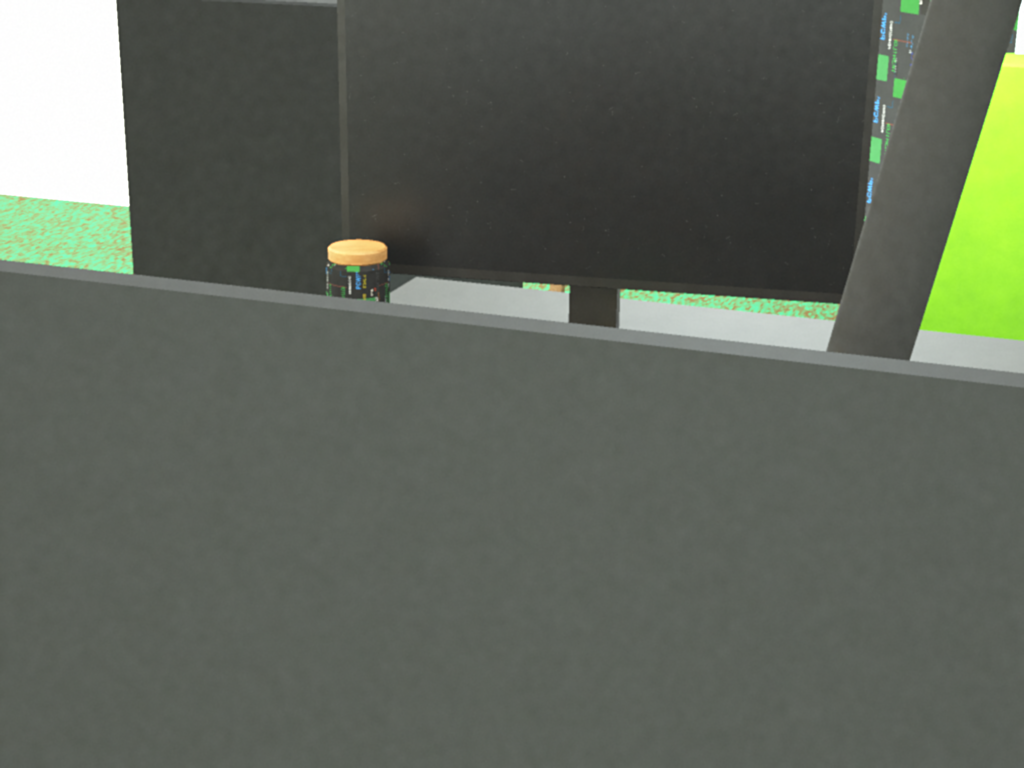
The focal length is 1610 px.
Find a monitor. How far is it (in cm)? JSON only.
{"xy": [611, 143], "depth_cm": 176.0}
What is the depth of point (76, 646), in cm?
89.4
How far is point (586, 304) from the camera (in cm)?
183.3
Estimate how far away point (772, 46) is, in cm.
169.1
